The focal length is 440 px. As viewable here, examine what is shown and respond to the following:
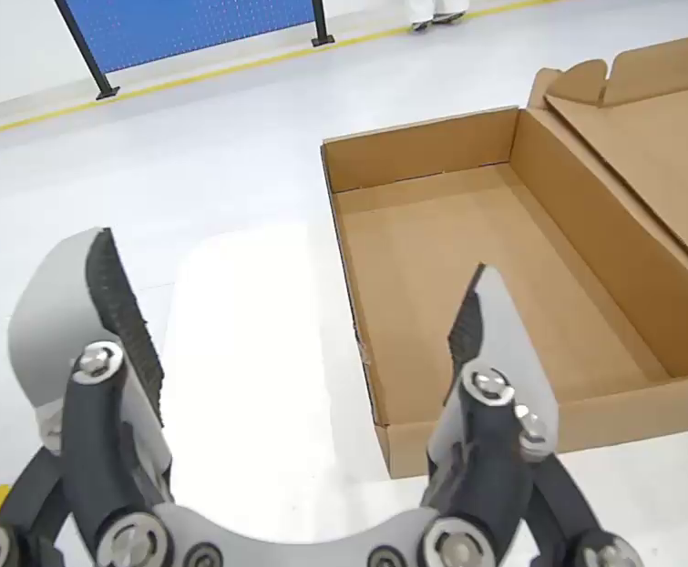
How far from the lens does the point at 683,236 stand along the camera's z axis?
0.316m

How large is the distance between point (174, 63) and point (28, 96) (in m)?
0.994

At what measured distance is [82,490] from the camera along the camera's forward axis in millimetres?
68

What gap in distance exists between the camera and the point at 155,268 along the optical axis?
1448mm

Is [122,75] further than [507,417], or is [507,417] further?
[122,75]

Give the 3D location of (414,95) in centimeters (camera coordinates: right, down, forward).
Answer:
(33.0, -88.5, 204.1)

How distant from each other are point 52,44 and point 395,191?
2868mm

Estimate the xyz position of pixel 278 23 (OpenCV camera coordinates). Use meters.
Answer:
(-0.388, -1.576, 2.507)

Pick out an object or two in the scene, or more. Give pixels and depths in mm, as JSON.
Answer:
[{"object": "cardboard box", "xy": [562, 297], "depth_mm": 374}]

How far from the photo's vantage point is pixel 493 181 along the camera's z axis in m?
0.481

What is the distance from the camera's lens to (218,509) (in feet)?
0.916

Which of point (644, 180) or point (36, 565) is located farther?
point (644, 180)

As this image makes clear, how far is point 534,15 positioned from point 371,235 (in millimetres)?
2730

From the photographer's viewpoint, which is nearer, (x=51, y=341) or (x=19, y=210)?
(x=51, y=341)

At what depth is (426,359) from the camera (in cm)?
34.4

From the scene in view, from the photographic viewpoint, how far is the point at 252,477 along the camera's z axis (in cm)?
29.2

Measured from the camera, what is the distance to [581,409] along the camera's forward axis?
0.239m

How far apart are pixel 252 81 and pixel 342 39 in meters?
0.671
